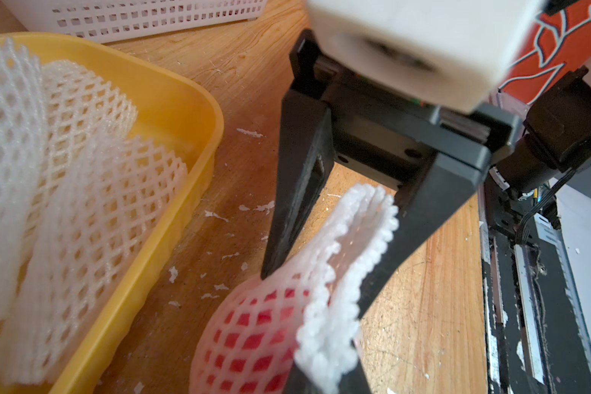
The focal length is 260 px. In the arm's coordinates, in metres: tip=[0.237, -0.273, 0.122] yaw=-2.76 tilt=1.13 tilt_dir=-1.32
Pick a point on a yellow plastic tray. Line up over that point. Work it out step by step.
Yellow plastic tray: at (180, 113)
Going straight down, the gripper lands at: (327, 339)
Offset right in the image ~ -0.115 m
Offset up in the image ~ 0.169 m
Image right, in the arm's axes = (cos(yaw), sin(yaw)) = (cos(-2.76), sin(-2.76)) = (-0.928, -0.372)
Image up, in the arm's axes = (-sin(yaw), cos(yaw)) = (0.372, -0.928)
Move = offset right * image right + offset up * image up = -0.115 * (-0.928, -0.372) + 0.169 * (0.372, -0.928) = (0.170, -0.114) m
Goal = tip + move = (0.237, -0.273) + (0.170, -0.114) = (0.407, -0.387) m
Distance to move = sqrt(0.170**2 + (-0.114)**2) = 0.205 m
Lined up before the move (within 0.02 m)? 0.205 >= 0.02, so no
